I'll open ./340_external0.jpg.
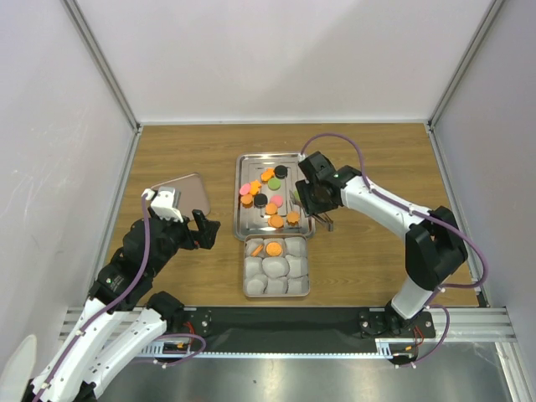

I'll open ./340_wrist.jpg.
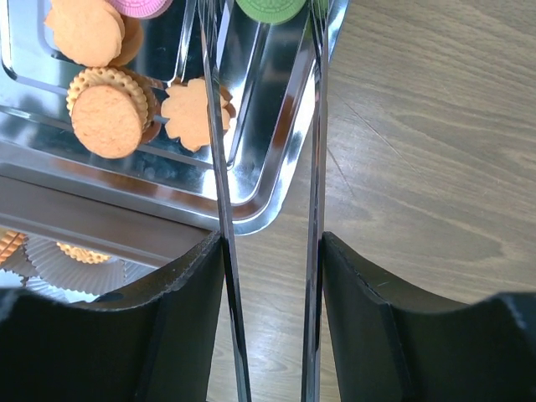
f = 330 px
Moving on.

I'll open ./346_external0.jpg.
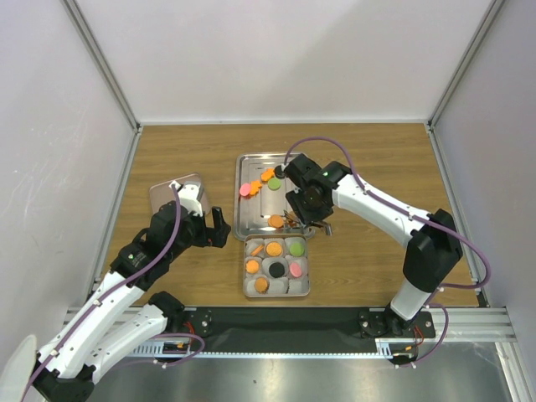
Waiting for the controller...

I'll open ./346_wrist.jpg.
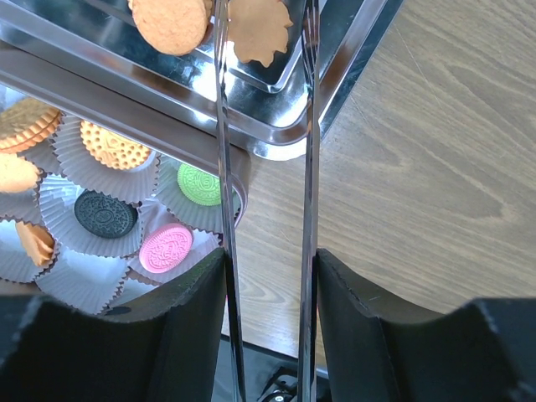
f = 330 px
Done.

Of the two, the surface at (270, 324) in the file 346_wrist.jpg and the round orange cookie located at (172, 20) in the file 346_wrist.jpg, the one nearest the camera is the round orange cookie located at (172, 20) in the file 346_wrist.jpg.
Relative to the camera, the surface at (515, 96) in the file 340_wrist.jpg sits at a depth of 20.4 centimeters.
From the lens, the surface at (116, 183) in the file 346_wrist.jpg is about 24.0 centimeters away.
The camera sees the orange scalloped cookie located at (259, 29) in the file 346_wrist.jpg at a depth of 19.5 centimeters.
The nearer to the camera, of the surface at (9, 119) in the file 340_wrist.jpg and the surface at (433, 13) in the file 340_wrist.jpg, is the surface at (433, 13) in the file 340_wrist.jpg.
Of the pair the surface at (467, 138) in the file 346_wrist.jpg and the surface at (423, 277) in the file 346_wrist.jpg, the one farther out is the surface at (423, 277) in the file 346_wrist.jpg.
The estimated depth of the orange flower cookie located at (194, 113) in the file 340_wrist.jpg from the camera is 20.0 centimeters.
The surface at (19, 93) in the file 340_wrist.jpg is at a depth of 21.2 centimeters.
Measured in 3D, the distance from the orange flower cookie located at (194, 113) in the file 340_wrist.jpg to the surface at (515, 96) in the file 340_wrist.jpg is 20.1 centimeters.
